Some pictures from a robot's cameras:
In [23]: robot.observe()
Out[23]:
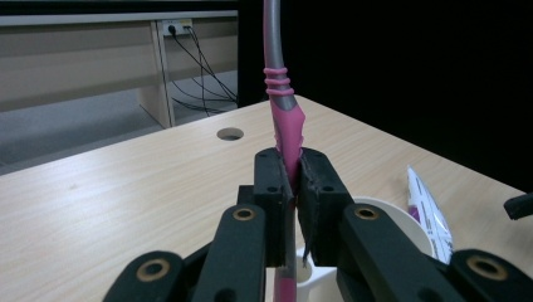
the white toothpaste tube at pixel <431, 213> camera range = 0.316 m
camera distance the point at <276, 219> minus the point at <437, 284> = 0.028 m
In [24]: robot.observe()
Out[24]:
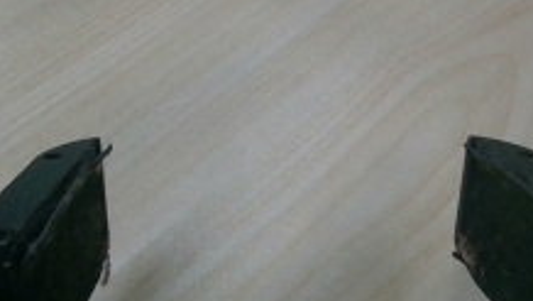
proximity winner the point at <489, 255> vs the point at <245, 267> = The point at <489, 255>
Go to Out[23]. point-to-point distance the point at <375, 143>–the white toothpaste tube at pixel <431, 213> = 0.207 m
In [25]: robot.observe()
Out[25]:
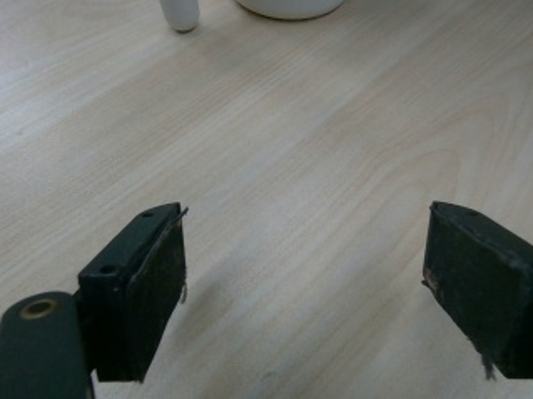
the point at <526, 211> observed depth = 0.130 m
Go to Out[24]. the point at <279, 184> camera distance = 0.131 m
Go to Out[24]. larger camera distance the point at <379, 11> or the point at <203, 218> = The point at <379, 11>
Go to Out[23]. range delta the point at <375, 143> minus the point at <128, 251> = 0.222 m
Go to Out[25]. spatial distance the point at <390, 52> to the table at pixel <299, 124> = 0.066 m
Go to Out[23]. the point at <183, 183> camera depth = 0.381 m
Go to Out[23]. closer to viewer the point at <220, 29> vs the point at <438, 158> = The point at <438, 158>
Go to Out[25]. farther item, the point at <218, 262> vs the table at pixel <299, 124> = The table at pixel <299, 124>
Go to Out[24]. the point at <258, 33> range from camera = 0.154 m
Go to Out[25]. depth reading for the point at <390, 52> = 0.175 m
